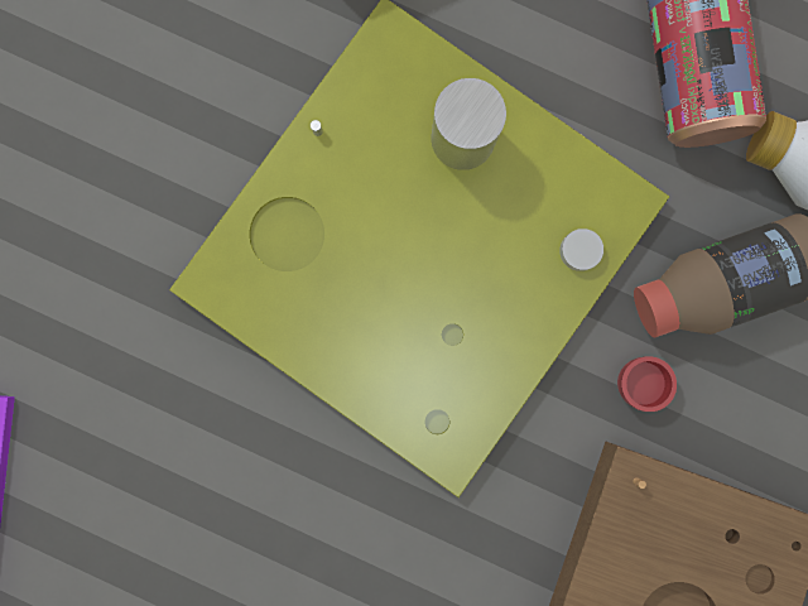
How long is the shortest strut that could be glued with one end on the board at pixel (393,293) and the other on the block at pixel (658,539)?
5.3 centimeters
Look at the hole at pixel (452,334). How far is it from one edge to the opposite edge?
1.3 centimeters
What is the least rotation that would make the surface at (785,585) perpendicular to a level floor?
90°
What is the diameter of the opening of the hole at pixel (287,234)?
4.3 centimeters
